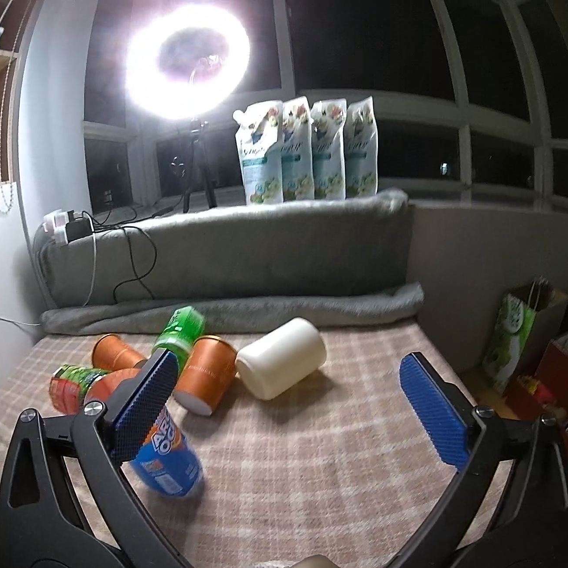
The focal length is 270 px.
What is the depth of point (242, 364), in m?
0.294
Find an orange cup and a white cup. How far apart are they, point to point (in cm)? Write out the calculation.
Orange cup: at (209, 373), depth ≈ 28.5 cm
White cup: at (279, 359), depth ≈ 29.0 cm
Difference across the image ≈ 8.3 cm
Depth difference = 29.0 - 28.5 = 0.5 cm
Distance = √(difference across the image² + depth difference²) = √(8.3² + 0.5²) = 8.3 cm
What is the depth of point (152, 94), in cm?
41.8
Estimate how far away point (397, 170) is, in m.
1.135
